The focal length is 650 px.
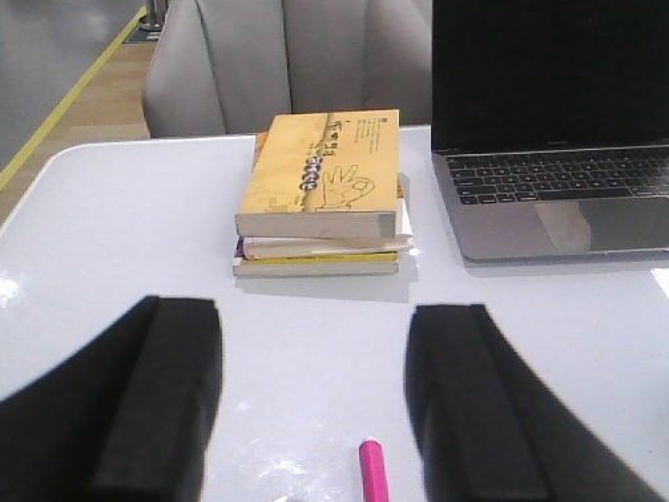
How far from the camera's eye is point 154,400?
3.27 inches

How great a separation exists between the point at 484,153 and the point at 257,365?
398mm

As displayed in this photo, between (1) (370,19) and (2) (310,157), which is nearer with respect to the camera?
(2) (310,157)

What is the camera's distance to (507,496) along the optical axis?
74 mm

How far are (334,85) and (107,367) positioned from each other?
1065 millimetres

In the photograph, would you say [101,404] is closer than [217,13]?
Yes

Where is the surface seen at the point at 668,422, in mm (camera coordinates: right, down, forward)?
(227, 116, 467)

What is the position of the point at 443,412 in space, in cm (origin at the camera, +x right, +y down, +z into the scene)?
(1.4, 2.1, 8.8)

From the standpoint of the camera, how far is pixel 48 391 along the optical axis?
0.076 meters

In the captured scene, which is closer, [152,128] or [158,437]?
[158,437]

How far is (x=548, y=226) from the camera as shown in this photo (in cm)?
64.3

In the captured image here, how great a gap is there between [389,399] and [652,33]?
51.9cm

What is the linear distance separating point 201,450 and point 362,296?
49.2 centimetres

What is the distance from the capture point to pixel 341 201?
587 mm

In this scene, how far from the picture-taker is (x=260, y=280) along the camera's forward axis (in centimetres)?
60.6

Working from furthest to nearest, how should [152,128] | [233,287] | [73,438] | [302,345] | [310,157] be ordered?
[152,128], [310,157], [233,287], [302,345], [73,438]

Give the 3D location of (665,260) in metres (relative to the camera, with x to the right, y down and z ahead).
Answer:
(0.300, 0.008, 0.607)

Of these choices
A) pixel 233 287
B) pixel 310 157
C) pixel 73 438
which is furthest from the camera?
pixel 310 157

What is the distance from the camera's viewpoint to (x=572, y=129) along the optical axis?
76.5cm

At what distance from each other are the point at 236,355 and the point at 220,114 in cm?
63.5

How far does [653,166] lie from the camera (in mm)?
725

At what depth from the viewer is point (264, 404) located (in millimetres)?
492

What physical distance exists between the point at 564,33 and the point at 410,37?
1.122ft
